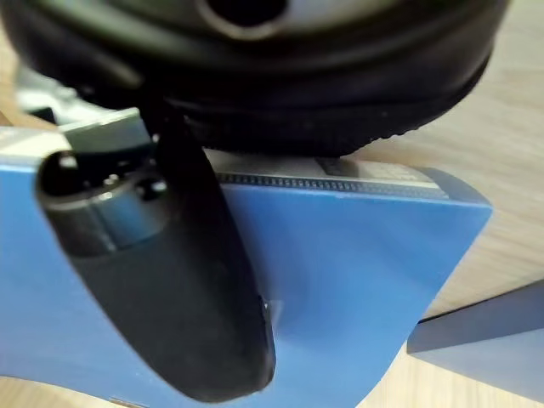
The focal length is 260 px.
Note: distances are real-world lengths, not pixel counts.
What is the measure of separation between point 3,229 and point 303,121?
9.9 centimetres

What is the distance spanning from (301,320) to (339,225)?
54 mm

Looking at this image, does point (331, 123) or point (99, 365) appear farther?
point (99, 365)

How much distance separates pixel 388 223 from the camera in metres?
0.064

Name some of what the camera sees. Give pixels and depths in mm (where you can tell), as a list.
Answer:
- blue folder [340, 272]: 82 mm
- wood shelf [509, 128]

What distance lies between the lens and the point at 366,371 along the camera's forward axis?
13.6 cm

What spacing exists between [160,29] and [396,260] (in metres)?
0.077

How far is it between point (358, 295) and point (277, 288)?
0.093 ft

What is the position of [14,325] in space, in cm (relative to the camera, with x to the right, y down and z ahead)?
(-13.6, 6.2, 12.8)

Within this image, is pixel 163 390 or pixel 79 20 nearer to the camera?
pixel 79 20

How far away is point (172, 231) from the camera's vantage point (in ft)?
0.170

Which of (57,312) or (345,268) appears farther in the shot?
(57,312)

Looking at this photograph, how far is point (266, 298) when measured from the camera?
9.2 centimetres

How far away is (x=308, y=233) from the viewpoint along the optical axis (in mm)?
69

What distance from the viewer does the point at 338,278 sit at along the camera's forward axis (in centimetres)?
8.4

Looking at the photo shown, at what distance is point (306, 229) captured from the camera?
6.8cm

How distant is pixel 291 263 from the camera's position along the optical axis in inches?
3.10

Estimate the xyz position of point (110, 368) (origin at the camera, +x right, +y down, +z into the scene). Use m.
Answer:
(-0.104, 0.101, 0.159)
